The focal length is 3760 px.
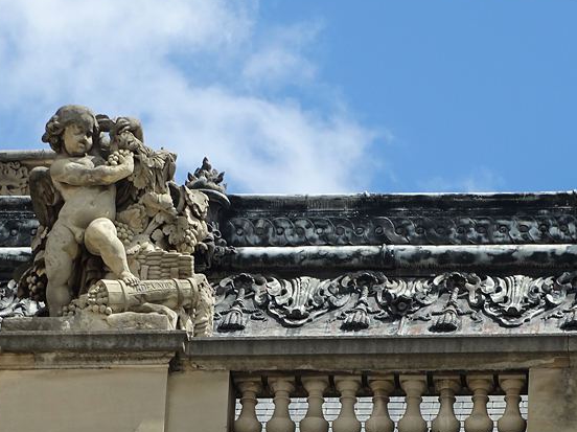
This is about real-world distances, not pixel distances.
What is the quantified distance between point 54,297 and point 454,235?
15.9ft

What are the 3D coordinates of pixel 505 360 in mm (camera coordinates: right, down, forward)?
(1686, 1122, 29259)

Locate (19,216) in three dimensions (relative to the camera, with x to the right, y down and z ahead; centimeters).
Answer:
(-247, 0, 3448)

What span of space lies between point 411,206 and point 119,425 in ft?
19.0

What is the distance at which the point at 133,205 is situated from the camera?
31.0m

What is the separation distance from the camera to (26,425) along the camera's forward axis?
29.6 metres

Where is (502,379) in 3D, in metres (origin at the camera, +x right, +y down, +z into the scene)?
(1.67, 1.27, 29.35)

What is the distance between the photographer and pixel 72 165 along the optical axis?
30834 mm

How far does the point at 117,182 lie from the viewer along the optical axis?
31.0 m

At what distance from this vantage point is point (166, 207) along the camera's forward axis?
1215 inches

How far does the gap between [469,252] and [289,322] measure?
1.84 m

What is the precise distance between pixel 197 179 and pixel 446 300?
98.0 inches

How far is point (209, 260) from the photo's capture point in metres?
32.8

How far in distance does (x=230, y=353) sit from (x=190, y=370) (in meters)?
0.38

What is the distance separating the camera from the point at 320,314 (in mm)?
32844

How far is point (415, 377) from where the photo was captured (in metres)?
29.4

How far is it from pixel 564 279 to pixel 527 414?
12.7 feet

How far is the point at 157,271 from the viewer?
30.5 meters
